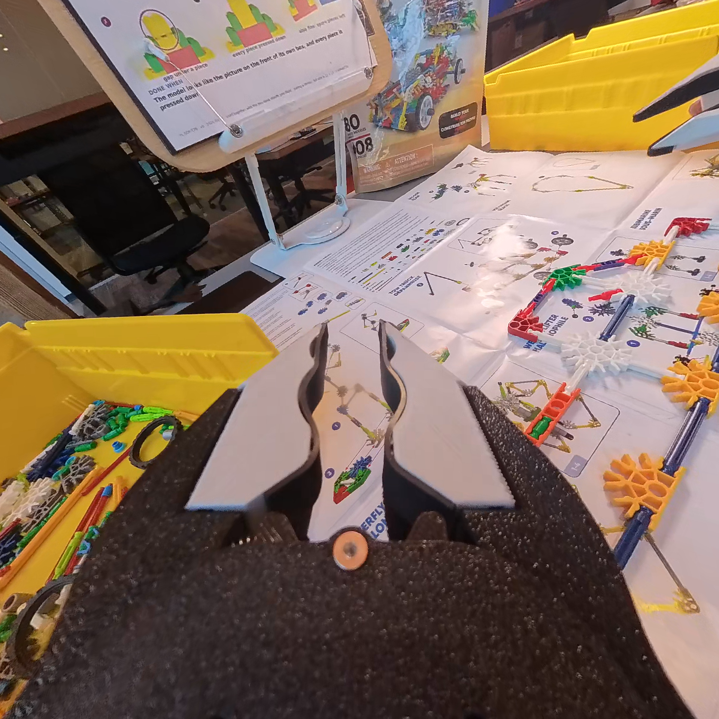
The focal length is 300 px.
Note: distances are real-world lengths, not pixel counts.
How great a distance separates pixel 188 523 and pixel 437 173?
57.9cm

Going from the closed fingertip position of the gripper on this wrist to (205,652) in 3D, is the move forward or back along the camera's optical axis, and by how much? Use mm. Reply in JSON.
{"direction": "back", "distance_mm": 112}

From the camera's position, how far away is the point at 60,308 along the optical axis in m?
1.869

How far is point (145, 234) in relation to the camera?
72.88 inches

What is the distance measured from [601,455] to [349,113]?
1.897ft

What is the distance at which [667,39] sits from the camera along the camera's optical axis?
43.5 cm

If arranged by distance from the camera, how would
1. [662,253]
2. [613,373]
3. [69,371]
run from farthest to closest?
[69,371]
[662,253]
[613,373]

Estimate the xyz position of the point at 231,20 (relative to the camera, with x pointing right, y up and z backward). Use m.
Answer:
(-0.127, 0.339, -0.301)

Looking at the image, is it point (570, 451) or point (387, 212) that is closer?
point (570, 451)

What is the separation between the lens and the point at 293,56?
1.089ft

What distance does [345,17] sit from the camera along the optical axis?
1.162ft

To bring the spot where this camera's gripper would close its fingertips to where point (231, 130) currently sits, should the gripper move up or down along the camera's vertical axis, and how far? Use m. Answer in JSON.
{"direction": "up", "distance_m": 0.213}

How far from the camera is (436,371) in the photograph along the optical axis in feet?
0.338

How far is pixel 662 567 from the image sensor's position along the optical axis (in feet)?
0.418

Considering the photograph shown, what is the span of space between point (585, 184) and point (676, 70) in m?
0.119

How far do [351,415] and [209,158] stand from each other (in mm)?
300

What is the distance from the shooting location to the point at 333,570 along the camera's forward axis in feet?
0.163

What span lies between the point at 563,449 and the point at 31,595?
336 millimetres

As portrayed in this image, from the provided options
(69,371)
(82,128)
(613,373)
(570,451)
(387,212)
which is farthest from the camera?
(82,128)

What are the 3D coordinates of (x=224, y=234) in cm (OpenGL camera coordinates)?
(-136.6, 126.0, -304.3)

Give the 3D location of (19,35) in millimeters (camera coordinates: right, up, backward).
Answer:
(-2716, 2593, -2411)

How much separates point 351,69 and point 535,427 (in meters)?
0.447

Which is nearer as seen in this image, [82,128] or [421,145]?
[421,145]

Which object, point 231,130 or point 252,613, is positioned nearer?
point 252,613

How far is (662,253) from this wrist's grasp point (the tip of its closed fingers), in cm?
26.9

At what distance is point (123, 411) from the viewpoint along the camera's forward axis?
0.960ft

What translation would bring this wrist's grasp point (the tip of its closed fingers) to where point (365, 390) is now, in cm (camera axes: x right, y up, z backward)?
(0.5, -3.8, -8.5)
